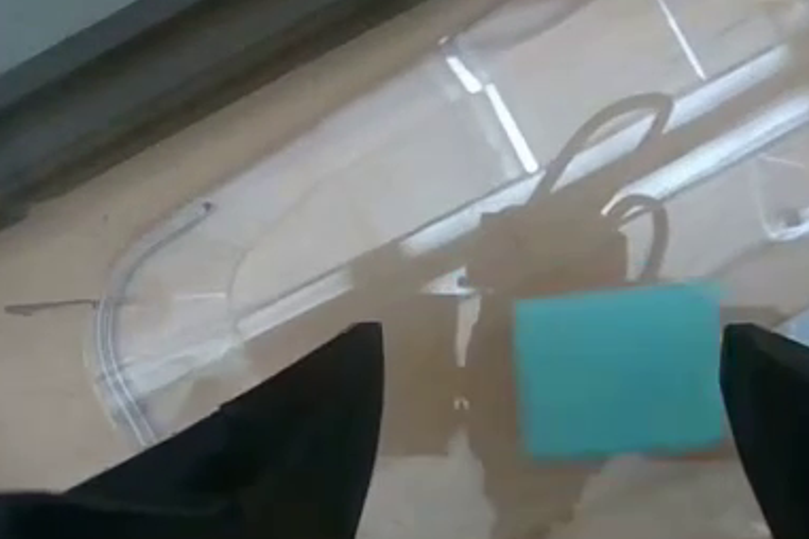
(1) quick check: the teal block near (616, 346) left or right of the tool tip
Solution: right
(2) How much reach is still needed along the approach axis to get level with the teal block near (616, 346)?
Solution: 1.6 centimetres
